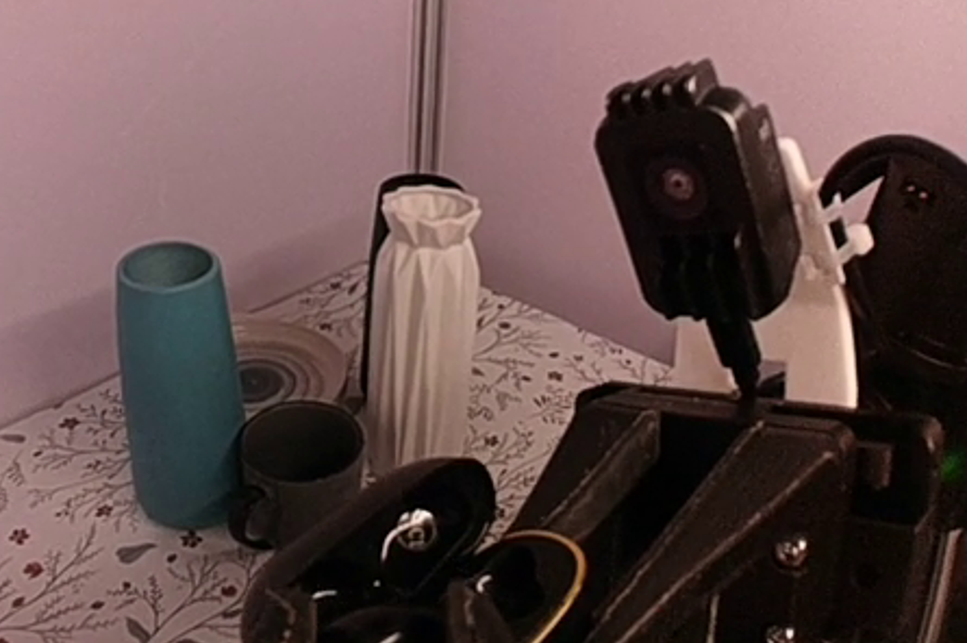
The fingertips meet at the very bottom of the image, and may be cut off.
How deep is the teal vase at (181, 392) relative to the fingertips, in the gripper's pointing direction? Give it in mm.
329 mm.
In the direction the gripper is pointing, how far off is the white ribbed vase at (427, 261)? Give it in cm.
39.3 cm.
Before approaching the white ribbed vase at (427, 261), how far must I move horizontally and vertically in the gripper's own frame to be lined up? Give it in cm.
Right: 3.0 cm, down: 14.2 cm.
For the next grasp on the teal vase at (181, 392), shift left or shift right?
Left.
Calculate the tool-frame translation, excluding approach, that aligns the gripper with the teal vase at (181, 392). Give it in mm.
Left: 135 mm, down: 208 mm.
